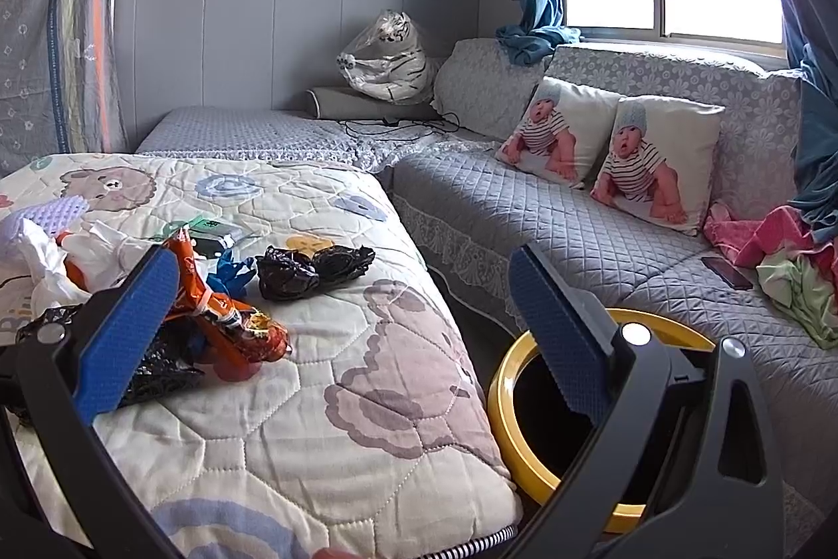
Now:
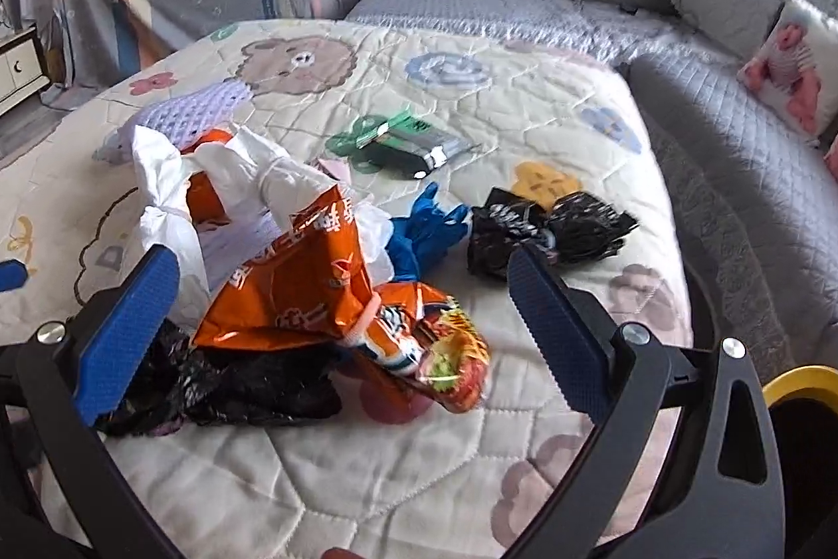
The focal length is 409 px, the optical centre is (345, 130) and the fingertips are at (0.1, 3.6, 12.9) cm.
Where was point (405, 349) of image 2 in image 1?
[231, 313]
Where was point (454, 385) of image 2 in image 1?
[267, 335]
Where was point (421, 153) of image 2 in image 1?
[217, 239]
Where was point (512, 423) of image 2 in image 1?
[317, 368]
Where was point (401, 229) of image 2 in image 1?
[212, 276]
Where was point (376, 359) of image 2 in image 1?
[217, 319]
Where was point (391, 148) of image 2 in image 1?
[195, 238]
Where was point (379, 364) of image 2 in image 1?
[220, 323]
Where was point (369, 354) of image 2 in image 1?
[212, 317]
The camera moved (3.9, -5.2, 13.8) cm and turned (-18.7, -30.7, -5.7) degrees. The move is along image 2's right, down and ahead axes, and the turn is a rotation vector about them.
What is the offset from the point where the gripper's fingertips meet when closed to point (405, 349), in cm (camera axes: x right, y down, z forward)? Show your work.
Same point in image 1: (231, 313)
Lens distortion: large, but it mostly cancels out here
Corrected for the turn = (231, 313) rotated by (18.7, 30.7, 5.7) degrees = (447, 165)
Disparity in y = 165 − 349 = -184 px
Pixels from centre = 165 − 130 = 35 px
Depth = (focal length × move down − pixels from centre × move ahead) / disparity = (409 × (-5.2) − 35 × 13.8) / (-184) = (-2126.8 − 483) / (-184) = -2609.8 / (-184) = 14.2 cm
Right of the camera ≈ 2.3 cm
Down from the camera ≈ 8.6 cm
From the fingertips = (right, down, depth) − fingertips = (2.3, 8.6, 14.2) − (0.1, 3.6, 12.9) = (2.2, 5.0, 1.3) cm
Between the fingers? no
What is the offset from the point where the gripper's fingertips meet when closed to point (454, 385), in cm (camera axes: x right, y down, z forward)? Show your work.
Same point in image 1: (267, 335)
Lens distortion: too large to triangulate
Estimated depth ≈ 14.2 cm
Right of the camera ≈ 4.5 cm
Down from the camera ≈ 10.6 cm
From the fingertips = (right, down, depth) − fingertips = (4.5, 10.6, 14.2) − (0.1, 3.6, 12.9) = (4.4, 7.0, 1.3) cm
Between the fingers? no
